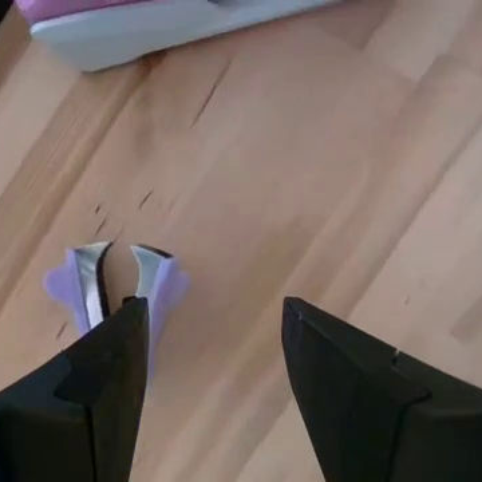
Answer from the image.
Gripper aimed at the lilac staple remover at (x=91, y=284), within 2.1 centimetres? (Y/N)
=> N
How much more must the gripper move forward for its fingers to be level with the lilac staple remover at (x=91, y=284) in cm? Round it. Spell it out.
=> four centimetres
